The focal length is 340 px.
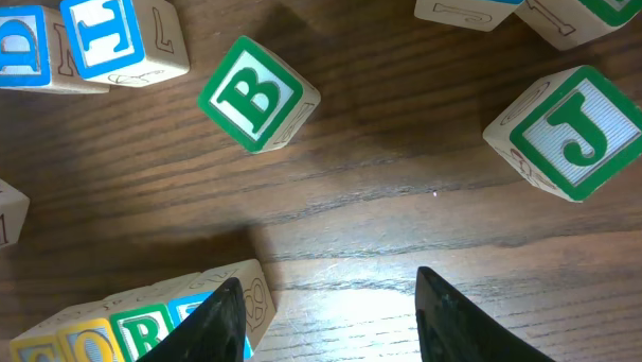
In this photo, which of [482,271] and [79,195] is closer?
[482,271]

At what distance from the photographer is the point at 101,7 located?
0.123m

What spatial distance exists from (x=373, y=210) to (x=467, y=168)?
0.041 m

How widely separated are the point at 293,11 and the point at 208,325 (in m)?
0.121

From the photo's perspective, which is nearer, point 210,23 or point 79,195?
point 210,23

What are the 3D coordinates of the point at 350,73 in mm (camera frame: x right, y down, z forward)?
(12, -44, 140)

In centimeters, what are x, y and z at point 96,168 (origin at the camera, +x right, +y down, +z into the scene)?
(-11.2, -0.6, 17.0)

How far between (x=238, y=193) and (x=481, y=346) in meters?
0.120

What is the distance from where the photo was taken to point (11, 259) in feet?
0.625

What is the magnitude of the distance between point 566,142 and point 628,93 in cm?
4.8

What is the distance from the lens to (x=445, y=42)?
13.1cm

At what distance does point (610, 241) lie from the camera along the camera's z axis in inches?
5.16

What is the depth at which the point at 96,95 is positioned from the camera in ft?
0.537

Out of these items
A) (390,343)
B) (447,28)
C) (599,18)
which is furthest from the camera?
(390,343)

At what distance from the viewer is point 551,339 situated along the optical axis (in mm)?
141

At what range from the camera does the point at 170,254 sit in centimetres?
17.0

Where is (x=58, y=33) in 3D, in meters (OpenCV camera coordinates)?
(-0.104, -0.058, 0.134)

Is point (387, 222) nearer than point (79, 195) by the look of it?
Yes

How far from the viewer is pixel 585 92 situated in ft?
0.320

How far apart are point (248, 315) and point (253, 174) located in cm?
6.0

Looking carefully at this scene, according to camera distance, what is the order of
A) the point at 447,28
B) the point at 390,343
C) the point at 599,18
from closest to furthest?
1. the point at 599,18
2. the point at 447,28
3. the point at 390,343

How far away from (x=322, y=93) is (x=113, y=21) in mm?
82

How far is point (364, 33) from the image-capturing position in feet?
0.446
